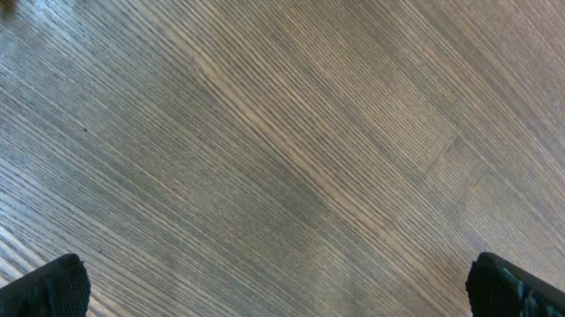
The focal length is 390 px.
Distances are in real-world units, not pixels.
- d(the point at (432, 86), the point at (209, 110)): 15.5 centimetres
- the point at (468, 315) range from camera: 28.4 centimetres
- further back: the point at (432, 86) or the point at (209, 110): The point at (432, 86)
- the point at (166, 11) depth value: 20.9 centimetres
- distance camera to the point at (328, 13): 23.8 centimetres
